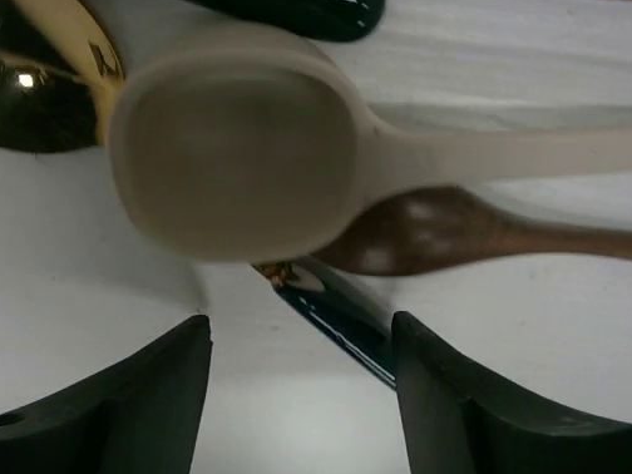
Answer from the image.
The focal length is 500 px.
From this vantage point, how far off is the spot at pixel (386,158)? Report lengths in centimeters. about 11.3 cm
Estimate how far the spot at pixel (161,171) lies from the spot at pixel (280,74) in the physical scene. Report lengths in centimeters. about 3.2 cm
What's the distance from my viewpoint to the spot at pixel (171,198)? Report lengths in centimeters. about 10.8 cm
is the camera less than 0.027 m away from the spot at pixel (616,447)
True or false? false
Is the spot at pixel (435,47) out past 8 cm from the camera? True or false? true
